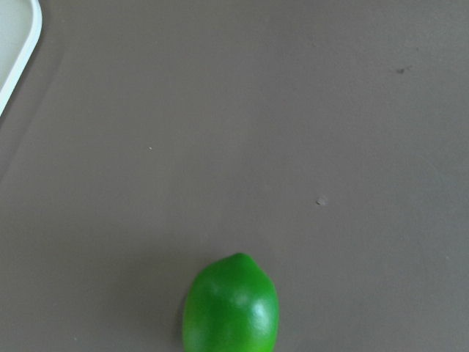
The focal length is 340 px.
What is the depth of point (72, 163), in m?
0.242
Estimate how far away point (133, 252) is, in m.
0.232
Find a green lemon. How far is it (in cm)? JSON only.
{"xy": [231, 302], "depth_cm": 17.8}
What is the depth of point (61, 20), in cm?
24.7
